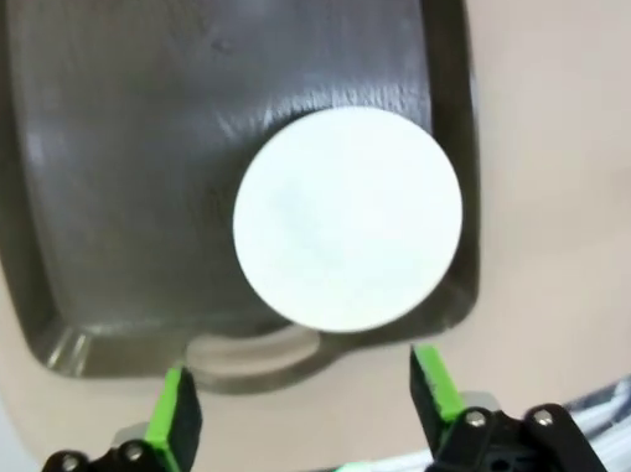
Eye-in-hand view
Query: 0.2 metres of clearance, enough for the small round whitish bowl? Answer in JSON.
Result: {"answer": true}
